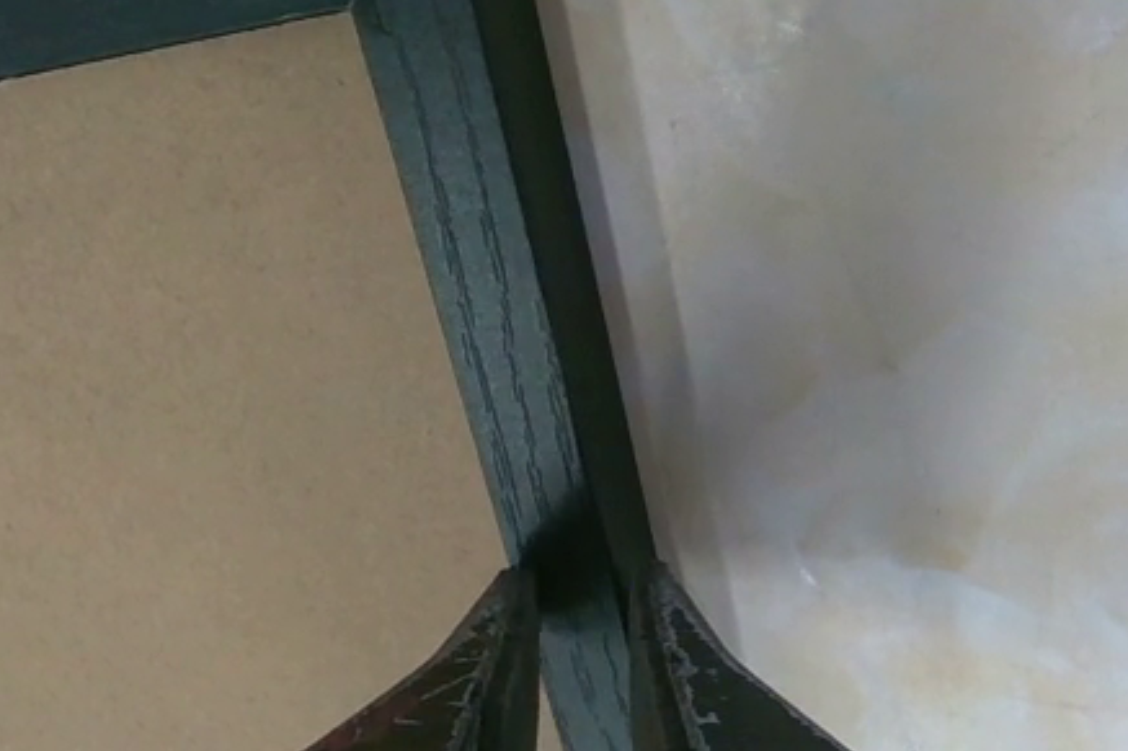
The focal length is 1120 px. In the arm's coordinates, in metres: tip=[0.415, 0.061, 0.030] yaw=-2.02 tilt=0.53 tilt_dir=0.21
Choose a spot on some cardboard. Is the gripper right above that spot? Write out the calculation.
Cardboard: at (9, 514)
Where the gripper would land: (599, 566)
Error right in the image ≈ -0.115 m
Error up in the image ≈ -0.019 m (as if seen from straight overhead; perspective puts the point's pixel above the landing spot)
Image right, in the arm's axes = (cos(yaw), sin(yaw)) = (cos(-2.02), sin(-2.02)) = (-0.434, -0.901)
Image up, in the arm's axes = (-sin(yaw), cos(yaw)) = (0.901, -0.434)
Move = error right × image right + error up × image up = -0.115 × (-0.434, -0.901) + (-0.019) × (0.901, -0.434) = (0.033, 0.112) m
Target = tip + move = (0.415, 0.061) + (0.033, 0.112) = (0.448, 0.173) m
Length of the move = √(0.033² + 0.112²) = 0.117 m
Lined up (within 0.02 m)? 0.117 ≥ 0.02, so no
